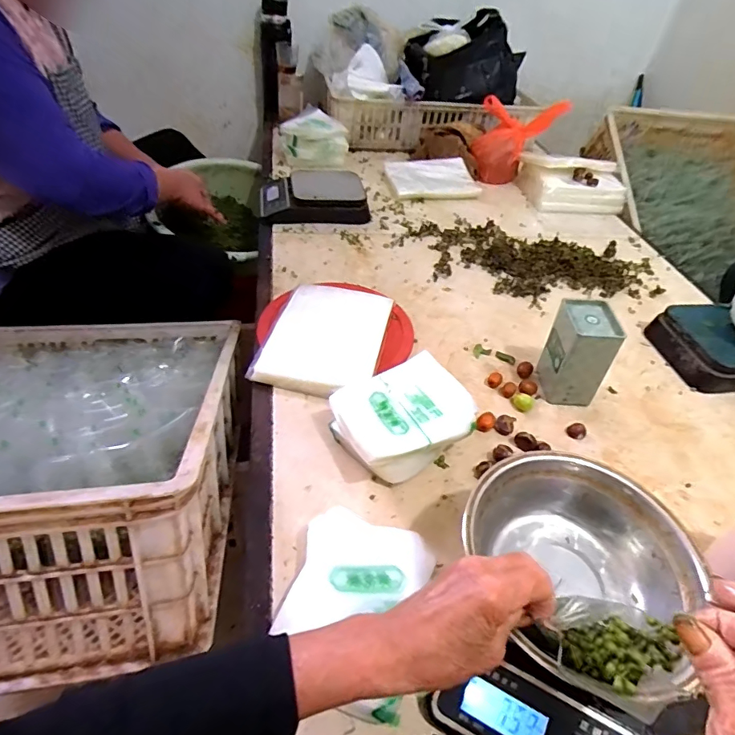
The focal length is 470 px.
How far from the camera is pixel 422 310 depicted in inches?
30.40

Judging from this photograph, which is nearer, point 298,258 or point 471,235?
point 298,258

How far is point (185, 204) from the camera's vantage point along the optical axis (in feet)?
3.414

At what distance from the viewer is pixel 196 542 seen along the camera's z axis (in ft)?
1.267

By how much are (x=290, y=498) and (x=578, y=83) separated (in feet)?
6.209

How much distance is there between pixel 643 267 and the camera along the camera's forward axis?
93.2 centimetres

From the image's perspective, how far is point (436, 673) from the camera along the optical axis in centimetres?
26.2

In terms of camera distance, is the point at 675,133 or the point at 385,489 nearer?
the point at 385,489

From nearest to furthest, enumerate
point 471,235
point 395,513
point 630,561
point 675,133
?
1. point 630,561
2. point 395,513
3. point 471,235
4. point 675,133

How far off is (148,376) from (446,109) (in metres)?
1.051

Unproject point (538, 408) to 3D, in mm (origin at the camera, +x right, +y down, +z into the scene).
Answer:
(229, 54, 630)

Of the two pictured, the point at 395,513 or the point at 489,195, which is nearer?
the point at 395,513

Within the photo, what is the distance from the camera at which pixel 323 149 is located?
1.174 meters

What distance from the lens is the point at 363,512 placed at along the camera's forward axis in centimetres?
49.8

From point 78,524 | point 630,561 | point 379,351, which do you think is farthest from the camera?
point 379,351

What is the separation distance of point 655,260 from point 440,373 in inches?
26.13

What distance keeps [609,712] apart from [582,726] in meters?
0.024

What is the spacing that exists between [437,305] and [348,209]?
1.087 ft

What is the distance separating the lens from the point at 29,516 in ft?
1.024

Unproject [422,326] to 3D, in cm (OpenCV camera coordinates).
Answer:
(8.6, -6.4, 74.1)

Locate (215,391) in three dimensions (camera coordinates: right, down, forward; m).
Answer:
(-0.169, 0.027, 0.525)

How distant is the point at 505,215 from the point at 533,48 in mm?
1040

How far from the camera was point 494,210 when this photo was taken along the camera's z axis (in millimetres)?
1075
